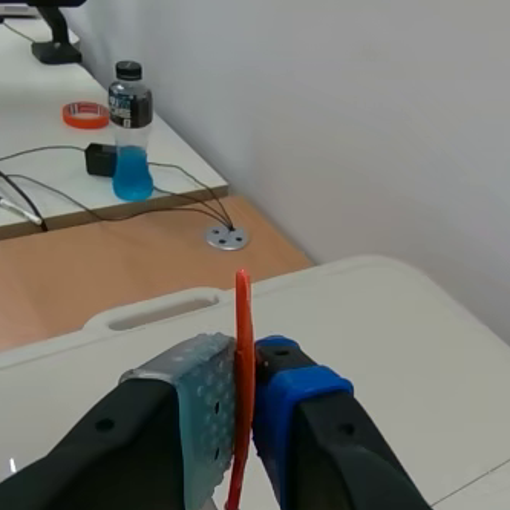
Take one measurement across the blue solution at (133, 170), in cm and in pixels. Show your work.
True size ≈ 9.0 cm
Edge pixels: (133, 147), (133, 201)
Size in pixels = 201 - 147 = 54 px
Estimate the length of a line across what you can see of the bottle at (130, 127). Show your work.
True size ≈ 22.5 cm
Edge pixels: (130, 62), (130, 199)
Size in pixels = 199 - 62 = 137 px
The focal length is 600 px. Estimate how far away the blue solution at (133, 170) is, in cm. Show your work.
Distance = focal length * true size / size in pixels = 600 * 9.0 / 54 = 100.0 cm
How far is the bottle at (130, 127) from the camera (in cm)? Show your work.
Distance = focal length * true size / size in pixels = 600 * 22.5 / 137 = 98.5 cm
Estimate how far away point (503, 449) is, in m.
0.47
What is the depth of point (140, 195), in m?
1.05
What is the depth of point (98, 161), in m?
1.06
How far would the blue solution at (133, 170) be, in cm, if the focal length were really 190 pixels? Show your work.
Distance = focal length * true size / size in pixels = 190 * 9.0 / 54 = 31.7 cm
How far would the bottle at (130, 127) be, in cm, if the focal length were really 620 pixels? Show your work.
Distance = focal length * true size / size in pixels = 620 * 22.5 / 137 = 101.8 cm
